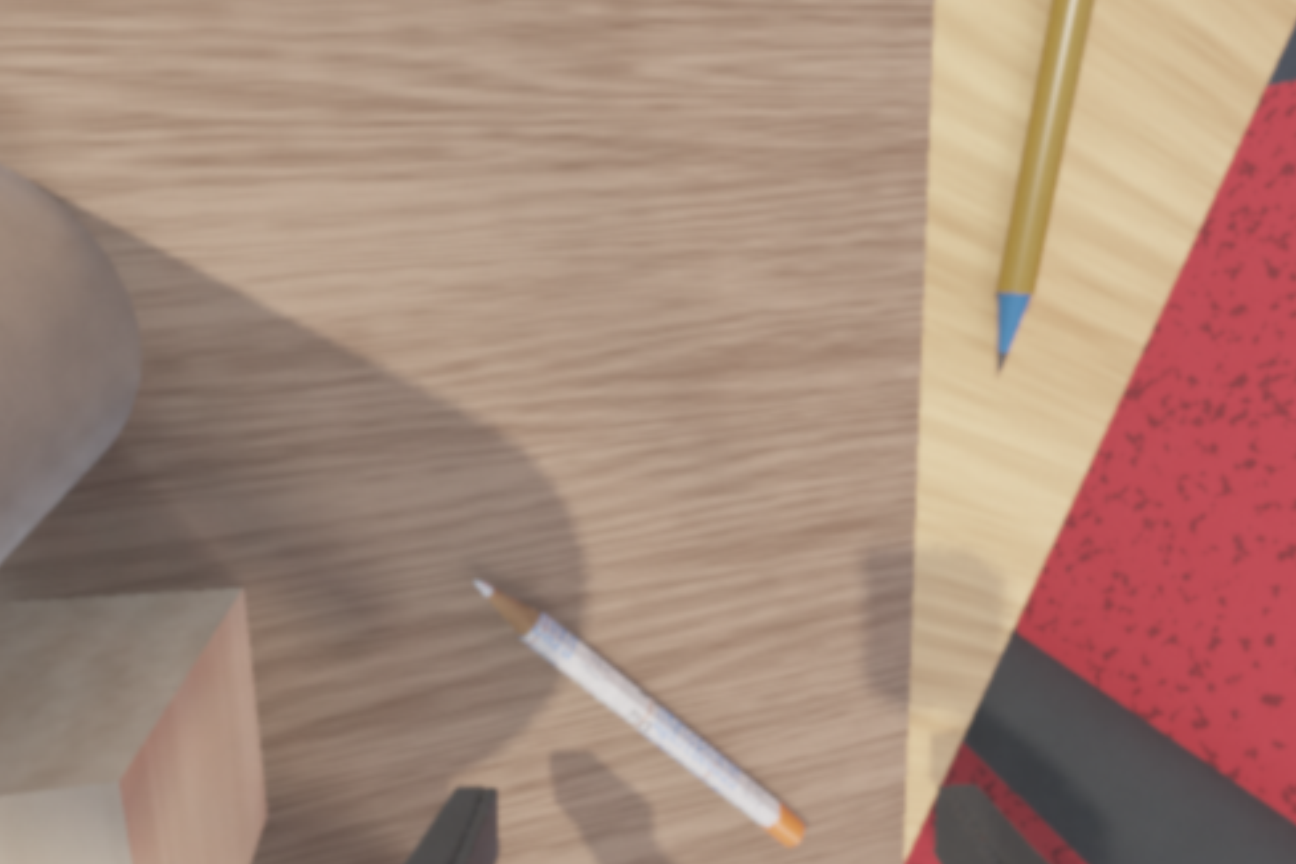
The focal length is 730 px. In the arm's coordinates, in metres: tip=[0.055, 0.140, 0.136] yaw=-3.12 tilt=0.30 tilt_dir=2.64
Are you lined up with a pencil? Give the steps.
Pencil: pixel (645, 714)
Spot straight below the gripper: (658, 687)
Offset right in the picture: about -0.005 m
Offset up in the picture: about -0.002 m
Picture right, in the arm's axes = (cos(yaw), sin(yaw)) = (cos(-3.12), sin(-3.12)) = (-1.000, -0.022)
Picture up, in the arm's axes = (-sin(yaw), cos(yaw)) = (0.022, -1.000)
Move = offset right * picture right + offset up * picture up = -0.005 * (-1.000, -0.022) + (-0.002) * (0.022, -1.000) = (0.005, 0.002) m
Target = tip + move = (0.055, 0.140) + (0.005, 0.002) = (0.060, 0.142) m
Distance to move = sqrt(0.005^2 + 0.002^2) = 0.005 m
Lined up (within 0.02 m)? 0.005 < 0.02, so yes
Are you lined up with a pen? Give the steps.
Pen: pixel (1058, 78)
Spot straight below the gripper: (658, 687)
Offset right in the picture: about 0.088 m
Offset up in the picture: about 0.139 m
Picture right, in the arm's axes = (cos(yaw), sin(yaw)) = (cos(-3.12), sin(-3.12)) = (-1.000, -0.022)
Picture up, in the arm's axes = (-sin(yaw), cos(yaw)) = (0.022, -1.000)
Move = offset right * picture right + offset up * picture up = 0.088 * (-1.000, -0.022) + 0.139 * (0.022, -1.000) = (-0.085, -0.141) m
Target = tip + move = (0.055, 0.140) + (-0.085, -0.141) = (-0.030, -0.001) m
Distance to move = sqrt((-0.085)^2 + (-0.141)^2) = 0.165 m
Lined up (within 0.02 m)? 0.165 >= 0.02, so no
